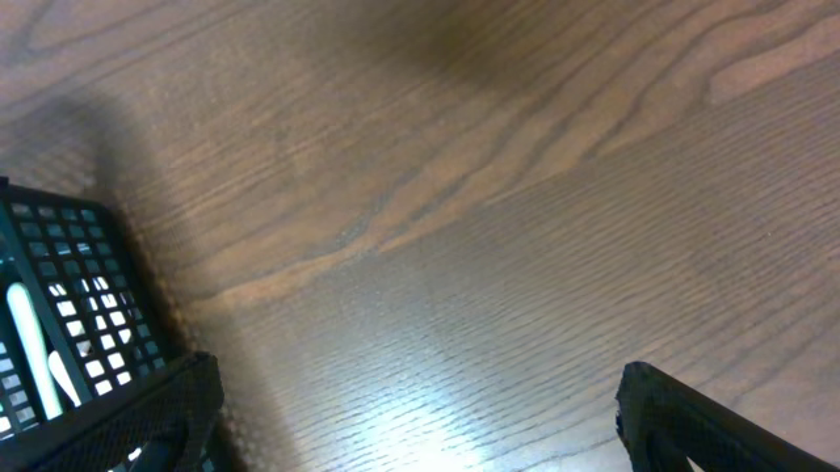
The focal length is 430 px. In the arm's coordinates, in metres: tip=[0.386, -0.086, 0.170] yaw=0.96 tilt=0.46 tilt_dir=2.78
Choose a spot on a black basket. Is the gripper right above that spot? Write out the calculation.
Black basket: at (66, 256)
Going straight down, the gripper lands at: (451, 293)
Error right in the picture ~ -0.218 m
Error up in the picture ~ 0.023 m
Picture right, in the arm's axes = (cos(yaw), sin(yaw)) = (cos(0.96), sin(0.96)) = (0.574, 0.819)
Picture up, in the arm's axes = (-sin(yaw), cos(yaw)) = (-0.819, 0.574)
Move = error right * picture right + error up * picture up = -0.218 * (0.574, 0.819) + 0.023 * (-0.819, 0.574) = (-0.144, -0.165) m
Target = tip + move = (0.386, -0.086) + (-0.144, -0.165) = (0.242, -0.251) m
Distance to move = sqrt((-0.144)**2 + (-0.165)**2) = 0.219 m
Lined up (within 0.02 m)? 0.219 >= 0.02, so no
